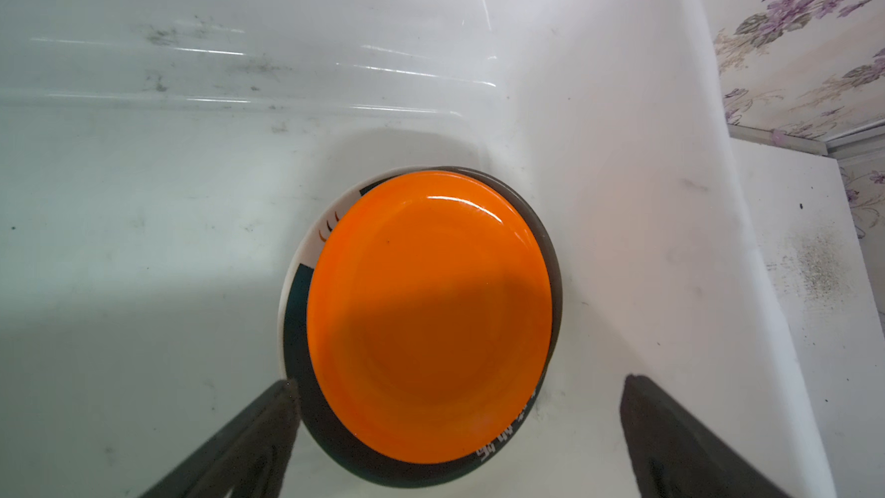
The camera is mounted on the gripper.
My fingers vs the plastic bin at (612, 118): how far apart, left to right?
9.0 centimeters right
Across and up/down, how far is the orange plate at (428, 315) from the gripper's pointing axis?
2.1 centimeters left, then 5.7 centimeters down
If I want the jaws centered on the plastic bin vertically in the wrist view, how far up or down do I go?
4.1 centimeters up
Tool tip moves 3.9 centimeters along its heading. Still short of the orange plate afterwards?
Yes
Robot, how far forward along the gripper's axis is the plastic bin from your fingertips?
14.0 centimeters
